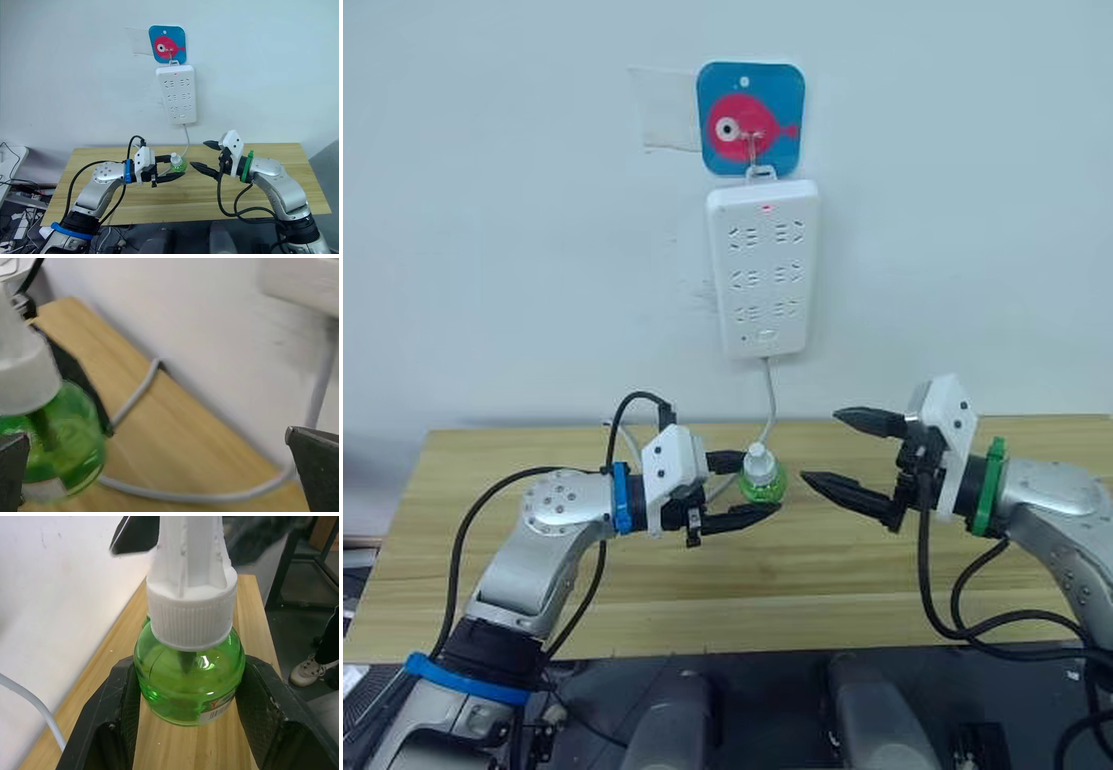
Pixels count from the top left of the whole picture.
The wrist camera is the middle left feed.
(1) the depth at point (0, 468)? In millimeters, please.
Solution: 78 mm
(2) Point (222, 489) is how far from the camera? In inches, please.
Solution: 13.9 in
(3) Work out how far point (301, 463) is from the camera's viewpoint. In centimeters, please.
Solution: 10.0 cm
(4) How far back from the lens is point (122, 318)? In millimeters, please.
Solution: 590 mm
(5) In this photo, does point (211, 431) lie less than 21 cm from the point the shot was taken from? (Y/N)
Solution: N
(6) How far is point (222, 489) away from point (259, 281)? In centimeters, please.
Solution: 21.1 cm
